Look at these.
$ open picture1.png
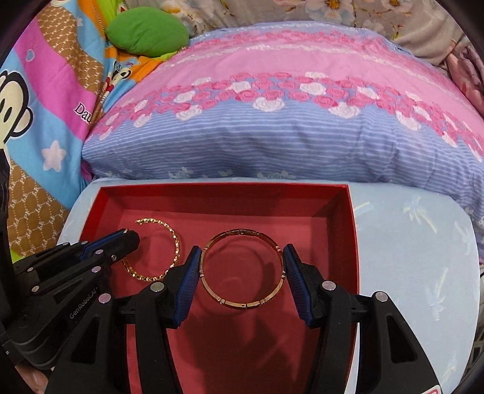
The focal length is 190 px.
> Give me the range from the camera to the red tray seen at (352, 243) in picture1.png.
9.6 cm
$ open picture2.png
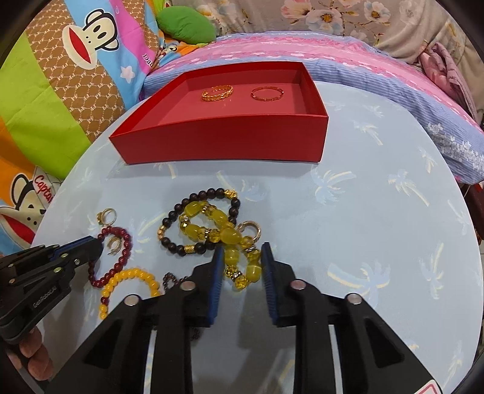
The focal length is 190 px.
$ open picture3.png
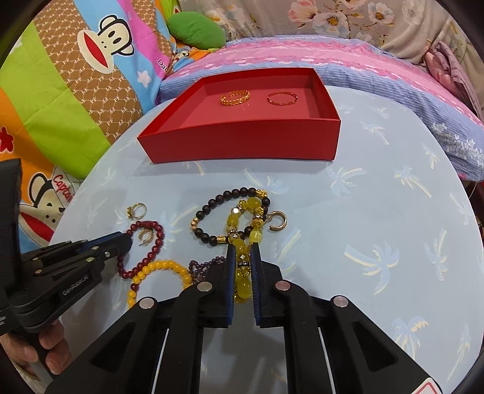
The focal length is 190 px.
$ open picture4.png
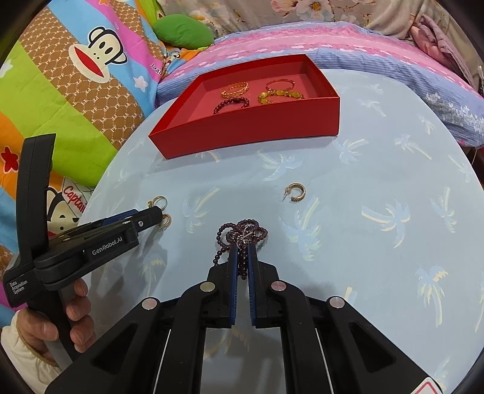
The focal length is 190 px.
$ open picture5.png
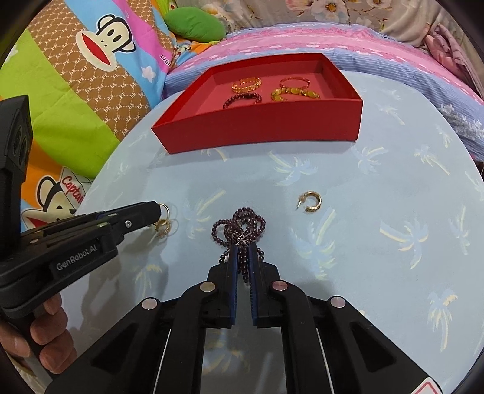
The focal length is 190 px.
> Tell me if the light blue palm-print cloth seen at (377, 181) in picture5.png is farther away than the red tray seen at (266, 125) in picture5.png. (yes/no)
no
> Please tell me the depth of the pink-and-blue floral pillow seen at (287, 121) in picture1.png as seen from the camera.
18.3 cm
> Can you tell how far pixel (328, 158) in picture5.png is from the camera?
16.6 cm
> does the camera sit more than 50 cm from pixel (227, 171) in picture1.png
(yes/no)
no
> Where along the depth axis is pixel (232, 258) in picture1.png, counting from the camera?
15.3 cm
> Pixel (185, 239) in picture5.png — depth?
16.0 cm
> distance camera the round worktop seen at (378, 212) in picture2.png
12.8 cm
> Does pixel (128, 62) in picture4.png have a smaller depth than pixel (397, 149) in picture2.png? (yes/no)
no
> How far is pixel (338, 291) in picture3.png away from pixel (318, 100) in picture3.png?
27.5 cm
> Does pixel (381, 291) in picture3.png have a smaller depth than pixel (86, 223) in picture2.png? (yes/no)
yes
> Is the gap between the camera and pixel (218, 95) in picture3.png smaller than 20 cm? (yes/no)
no
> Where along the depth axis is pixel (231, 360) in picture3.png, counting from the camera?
9.7 cm
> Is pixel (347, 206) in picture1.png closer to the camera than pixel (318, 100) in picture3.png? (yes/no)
yes
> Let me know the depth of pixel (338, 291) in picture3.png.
11.1 cm
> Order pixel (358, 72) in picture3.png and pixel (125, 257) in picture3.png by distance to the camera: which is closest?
pixel (125, 257) in picture3.png
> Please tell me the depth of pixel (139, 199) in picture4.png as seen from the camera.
23.1 cm
